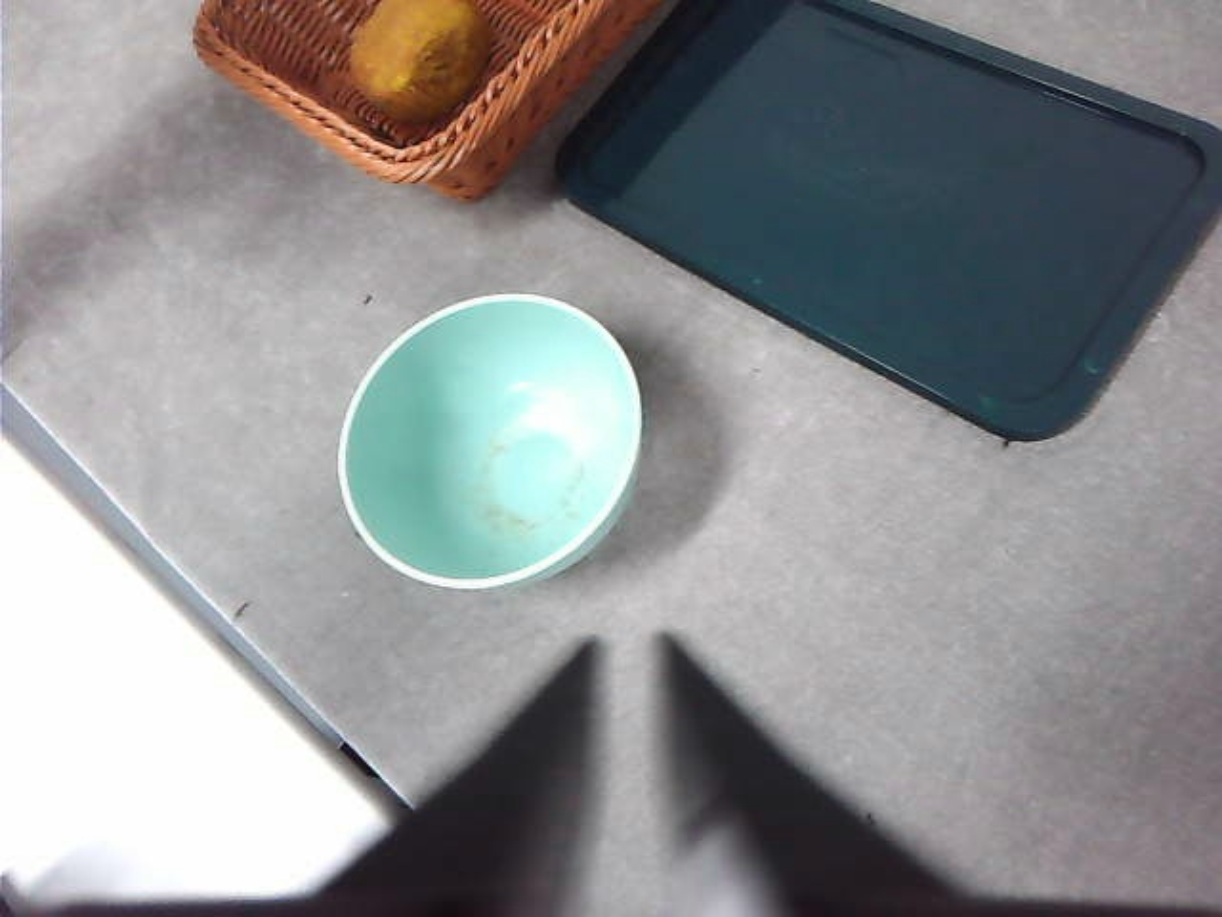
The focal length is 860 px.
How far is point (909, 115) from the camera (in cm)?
39.7
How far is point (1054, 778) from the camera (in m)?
0.29
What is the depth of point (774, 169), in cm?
40.2
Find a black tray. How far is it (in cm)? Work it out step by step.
Pixel: (898, 201)
Endpoints: (649, 39), (1158, 309)
Size in the image = √((1158 − 649)² + (309 − 39)²) = 576 px
Physical size ≈ 27.3 cm
Depth = focal length × physical size ÷ size in the image = 860 × 27.3 ÷ 576 = 40.8 cm
